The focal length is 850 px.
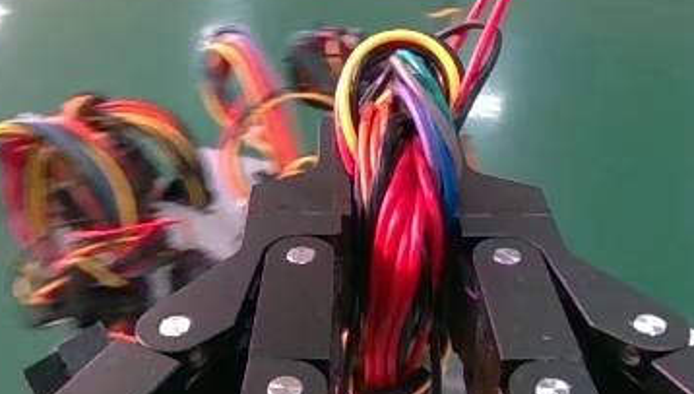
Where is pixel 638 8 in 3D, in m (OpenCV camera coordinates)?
(0.965, -0.625, 2.769)

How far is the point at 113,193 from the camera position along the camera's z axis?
1.212ft

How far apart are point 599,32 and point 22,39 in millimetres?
1718

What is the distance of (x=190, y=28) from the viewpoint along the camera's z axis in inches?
93.98

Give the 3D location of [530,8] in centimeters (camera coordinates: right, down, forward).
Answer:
(59.2, -61.1, 270.8)

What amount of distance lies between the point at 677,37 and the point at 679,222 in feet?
2.898

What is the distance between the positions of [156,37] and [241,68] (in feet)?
6.685

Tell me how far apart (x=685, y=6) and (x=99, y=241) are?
9.271ft

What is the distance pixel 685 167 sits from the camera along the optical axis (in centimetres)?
216.1

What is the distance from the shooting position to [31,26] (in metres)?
2.303

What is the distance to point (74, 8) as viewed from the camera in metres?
2.400

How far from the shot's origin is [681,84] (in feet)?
8.030

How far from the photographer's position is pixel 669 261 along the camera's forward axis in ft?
6.272

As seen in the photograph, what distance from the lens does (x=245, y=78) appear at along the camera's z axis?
0.391 meters

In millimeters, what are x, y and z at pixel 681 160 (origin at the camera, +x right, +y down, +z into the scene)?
(857, -97, 2177)

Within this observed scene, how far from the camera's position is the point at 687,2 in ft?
9.268
